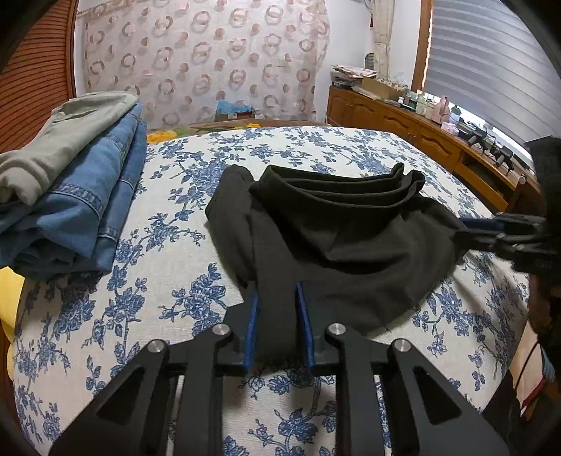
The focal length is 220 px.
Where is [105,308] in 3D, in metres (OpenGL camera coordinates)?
(-0.122, -0.053, -0.107)

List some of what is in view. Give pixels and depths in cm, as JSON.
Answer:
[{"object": "black pants", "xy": [337, 246], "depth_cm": 14.4}, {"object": "bed", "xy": [168, 291], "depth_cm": 12.7}]

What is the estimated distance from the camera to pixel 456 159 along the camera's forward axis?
89.6 centimetres

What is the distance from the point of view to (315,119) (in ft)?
6.693

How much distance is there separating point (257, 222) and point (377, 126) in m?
1.761

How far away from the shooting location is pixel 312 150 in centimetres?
29.5

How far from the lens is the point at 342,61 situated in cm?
163.8

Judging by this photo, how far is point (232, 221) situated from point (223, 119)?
1.826 metres

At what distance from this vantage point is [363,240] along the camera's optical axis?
0.151 meters

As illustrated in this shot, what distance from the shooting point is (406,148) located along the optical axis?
0.381 meters

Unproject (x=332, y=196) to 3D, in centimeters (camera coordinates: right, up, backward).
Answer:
(3.8, 2.5, -14.7)

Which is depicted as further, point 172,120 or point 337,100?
point 337,100

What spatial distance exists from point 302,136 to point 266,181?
0.236 m

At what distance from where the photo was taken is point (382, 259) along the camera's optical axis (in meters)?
0.137

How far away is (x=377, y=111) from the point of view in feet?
4.594

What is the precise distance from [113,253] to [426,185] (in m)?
0.393

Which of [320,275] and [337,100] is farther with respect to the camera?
[337,100]

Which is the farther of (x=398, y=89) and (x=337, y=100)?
(x=337, y=100)
